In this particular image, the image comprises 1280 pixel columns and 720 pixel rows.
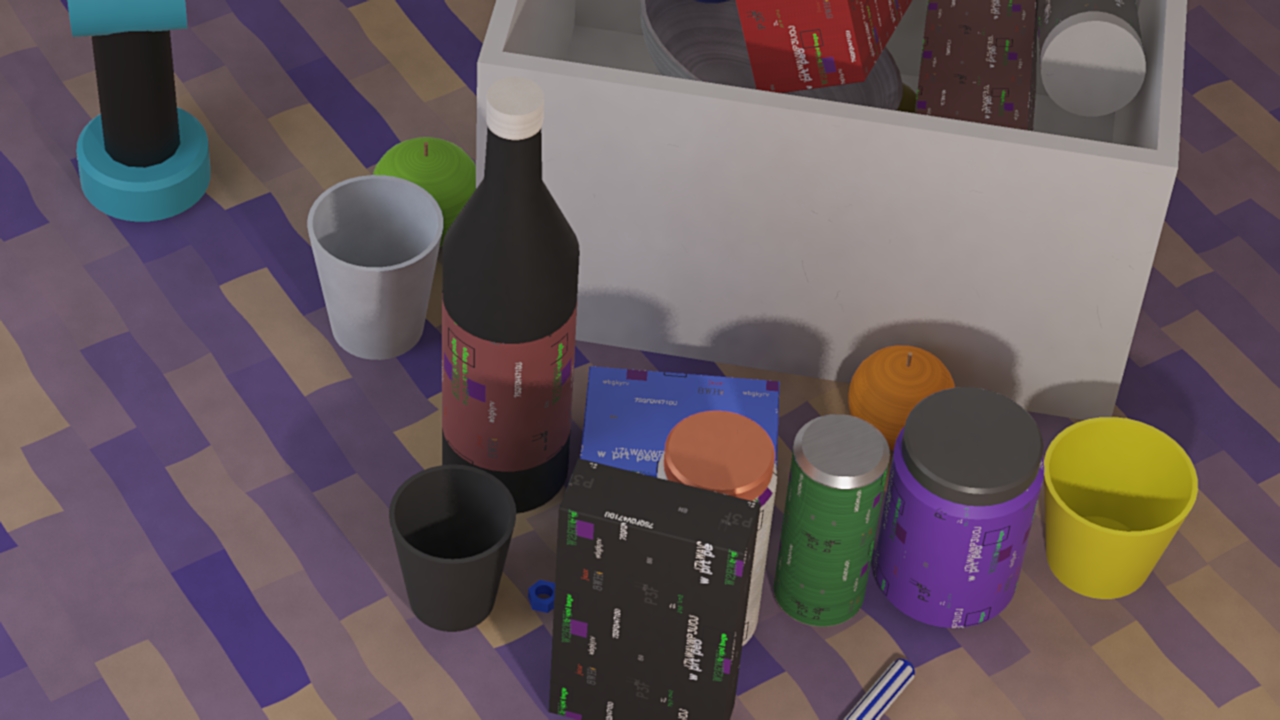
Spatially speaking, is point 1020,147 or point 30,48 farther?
point 30,48

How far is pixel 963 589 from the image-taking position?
5.325 feet

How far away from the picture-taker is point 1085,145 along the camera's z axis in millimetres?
1615

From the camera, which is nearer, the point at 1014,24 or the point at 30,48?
the point at 1014,24

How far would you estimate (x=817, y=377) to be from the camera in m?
1.782

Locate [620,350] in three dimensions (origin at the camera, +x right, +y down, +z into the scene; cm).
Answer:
(-1.2, -0.6, 178.9)

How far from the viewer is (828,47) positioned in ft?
5.498

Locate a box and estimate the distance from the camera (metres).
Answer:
(649,597), 1.501 metres

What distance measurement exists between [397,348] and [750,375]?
219mm

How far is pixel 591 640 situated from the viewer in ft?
5.060

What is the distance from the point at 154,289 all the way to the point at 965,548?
55.0 centimetres

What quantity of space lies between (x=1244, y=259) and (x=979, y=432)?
363 mm

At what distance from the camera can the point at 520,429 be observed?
164.0 cm

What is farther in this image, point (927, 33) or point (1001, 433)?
point (927, 33)

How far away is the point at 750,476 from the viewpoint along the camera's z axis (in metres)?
1.529

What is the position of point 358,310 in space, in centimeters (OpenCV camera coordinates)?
(-17.0, -3.0, 173.2)

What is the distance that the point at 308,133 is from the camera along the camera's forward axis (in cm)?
190.5

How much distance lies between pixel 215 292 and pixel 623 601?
427 millimetres

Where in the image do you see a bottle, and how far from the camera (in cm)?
[510, 311], 156.5 cm
